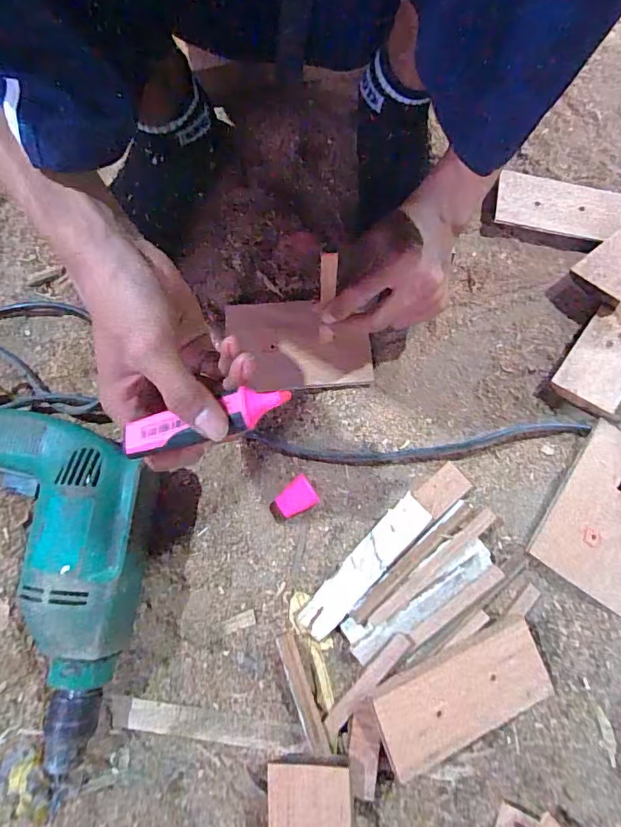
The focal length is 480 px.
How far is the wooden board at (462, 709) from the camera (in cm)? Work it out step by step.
Edge pixels: (381, 740), (540, 655)
Actual size ≈ 12.4 cm
Apparent size = √((540 − 381)² + (740 − 655)²) = 180 px
Depth = focal length × actual size / apparent size = 480 × 12.4 / 180 = 33.1 cm
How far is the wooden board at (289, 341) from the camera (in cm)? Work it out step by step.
Edge pixels: (237, 345), (370, 341)
Actual size ≈ 11.9 cm
Apparent size = √((370 − 237)² + (345 − 341)²) = 133 px
Depth = focal length × actual size / apparent size = 480 × 11.9 / 133 = 42.9 cm
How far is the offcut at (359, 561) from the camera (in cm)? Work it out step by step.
Edge pixels: (421, 505), (305, 631)
Actual size ≈ 13.3 cm
Apparent size = √((421 − 305)² + (631 − 505)²) = 171 px
Depth = focal length × actual size / apparent size = 480 × 13.3 / 171 = 37.3 cm
